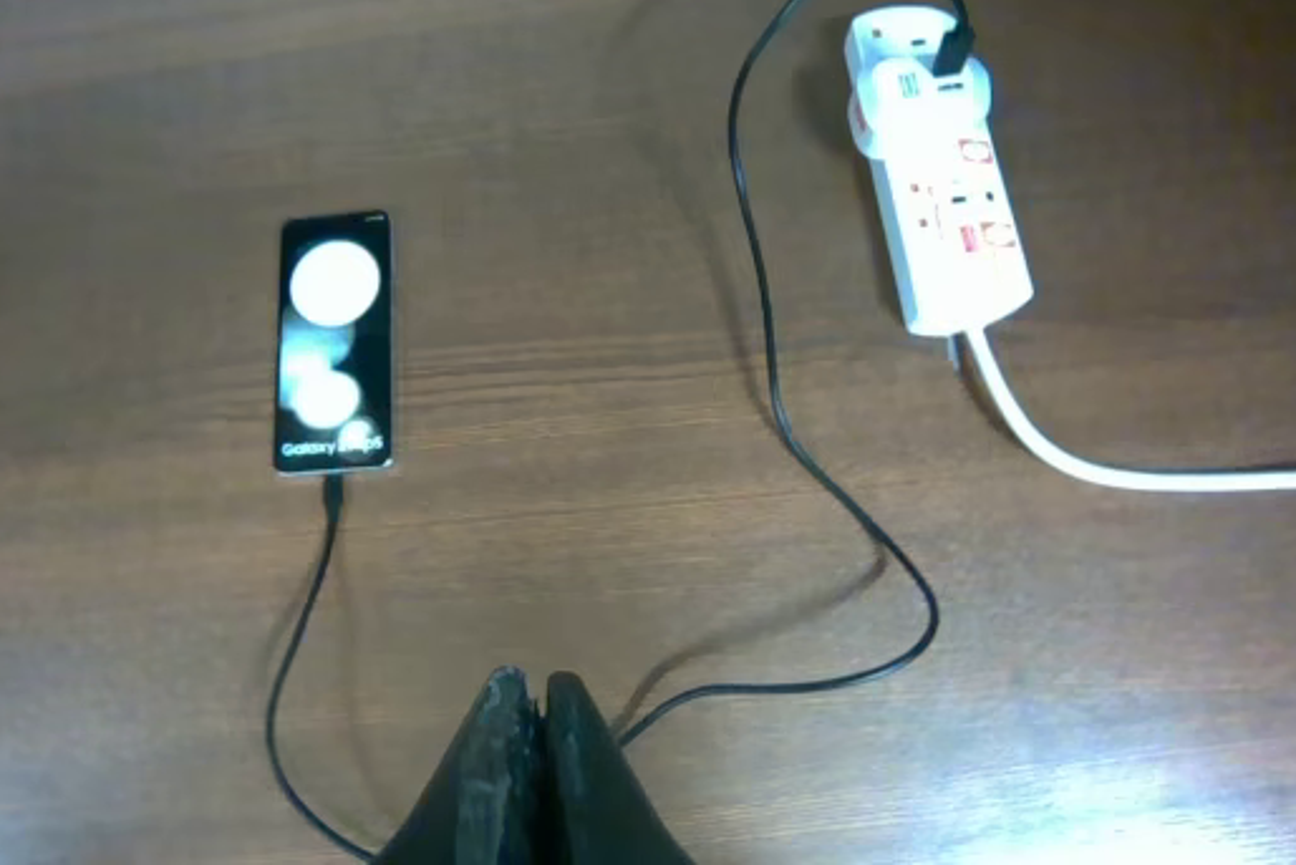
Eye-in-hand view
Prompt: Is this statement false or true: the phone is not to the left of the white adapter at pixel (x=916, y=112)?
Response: false

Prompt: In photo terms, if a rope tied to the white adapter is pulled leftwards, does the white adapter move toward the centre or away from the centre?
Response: toward the centre

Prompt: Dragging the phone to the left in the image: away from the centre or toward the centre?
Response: away from the centre

